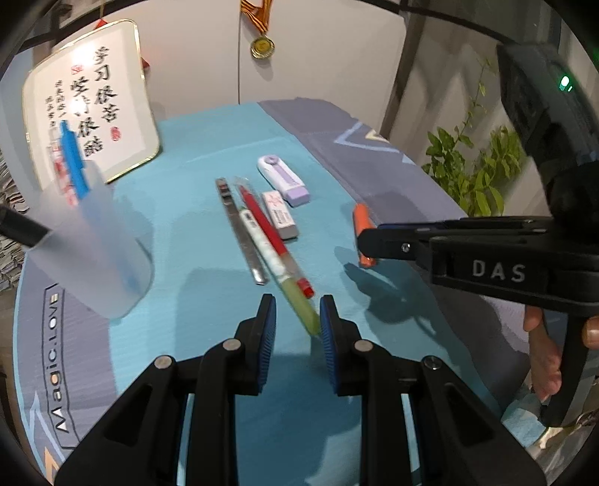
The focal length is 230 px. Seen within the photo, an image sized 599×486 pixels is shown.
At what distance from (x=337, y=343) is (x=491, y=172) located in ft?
2.103

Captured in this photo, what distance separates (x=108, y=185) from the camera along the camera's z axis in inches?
8.37

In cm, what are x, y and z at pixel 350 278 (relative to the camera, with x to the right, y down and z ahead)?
(3.8, 2.6, 17.2)

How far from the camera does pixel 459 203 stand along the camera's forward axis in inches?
19.37

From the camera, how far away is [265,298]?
115mm

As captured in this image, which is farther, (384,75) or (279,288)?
(384,75)

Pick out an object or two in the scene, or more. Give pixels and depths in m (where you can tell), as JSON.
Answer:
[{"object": "green-tipped pen", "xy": [277, 262], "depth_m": 0.164}, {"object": "metal ruler", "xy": [242, 232], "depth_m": 0.185}, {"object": "white eraser", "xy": [281, 215], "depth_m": 0.191}, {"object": "red pen", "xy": [273, 239], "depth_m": 0.177}, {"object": "framed calligraphy board", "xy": [90, 105]}, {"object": "purple-white correction tape", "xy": [283, 180], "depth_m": 0.215}]

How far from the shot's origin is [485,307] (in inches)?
6.33

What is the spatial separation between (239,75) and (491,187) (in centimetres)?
71.7

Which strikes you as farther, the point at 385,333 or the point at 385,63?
the point at 385,63

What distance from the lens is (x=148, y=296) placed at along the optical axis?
143 millimetres

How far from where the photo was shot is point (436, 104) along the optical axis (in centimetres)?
58.7

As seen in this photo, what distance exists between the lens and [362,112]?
2.282 feet

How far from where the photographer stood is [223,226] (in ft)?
0.626

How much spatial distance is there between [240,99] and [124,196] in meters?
0.469

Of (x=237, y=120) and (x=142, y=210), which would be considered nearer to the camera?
(x=142, y=210)

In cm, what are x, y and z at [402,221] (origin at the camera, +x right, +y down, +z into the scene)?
(10.4, -2.3, 21.8)

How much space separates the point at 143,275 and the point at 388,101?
35.07 inches
